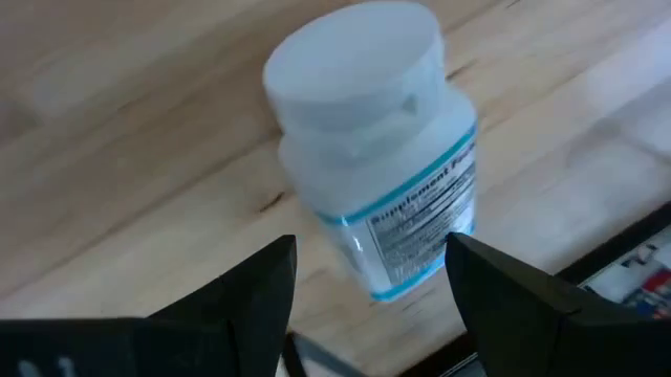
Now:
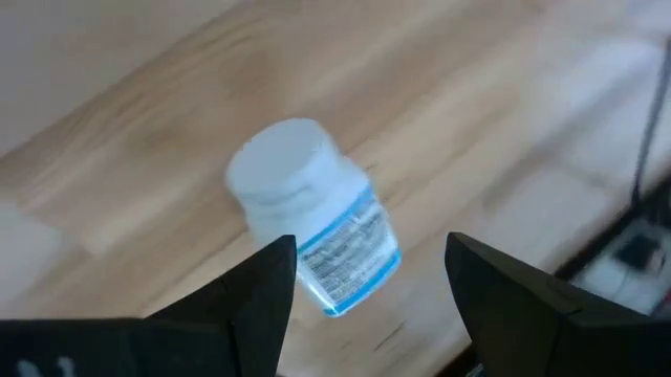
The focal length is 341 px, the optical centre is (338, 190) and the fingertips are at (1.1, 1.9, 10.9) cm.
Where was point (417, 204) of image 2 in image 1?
[503, 137]
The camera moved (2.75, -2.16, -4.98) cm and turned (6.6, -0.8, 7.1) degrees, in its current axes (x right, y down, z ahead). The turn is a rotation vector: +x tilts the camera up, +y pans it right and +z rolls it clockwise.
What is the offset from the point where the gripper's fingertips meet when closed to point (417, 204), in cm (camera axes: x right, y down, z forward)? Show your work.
Match in image 1: (503, 137)
Lens distortion: small
Corrected for the turn = (503, 137) rotated by (-6.6, 0.8, -7.1) degrees = (501, 156)
Disparity in x = 501 - 417 = 84 px
Pixels from centre = 501 - 338 = 163 px
Depth = (focal length * move right - pixels from centre * move ahead) / disparity = (341 * 2.75 - 163 * (-4.98)) / 84 = (937.75 - (-811.74)) / 84 = 1749.49 / 84 = 20.8 cm
Right of the camera = (x - centre x) * depth / focal length = (417 - 338) * 20.8 / 341 = 4.8 cm
Down from the camera = (y - centre y) * depth / focal length = (204 - 190) * 20.8 / 341 = 0.9 cm
Offset = (right, down, depth) - fingertips = (4.8, 0.9, 20.8) - (1.1, 1.9, 10.9) = (3.7, -1.0, 9.9) cm
Between the fingers? no
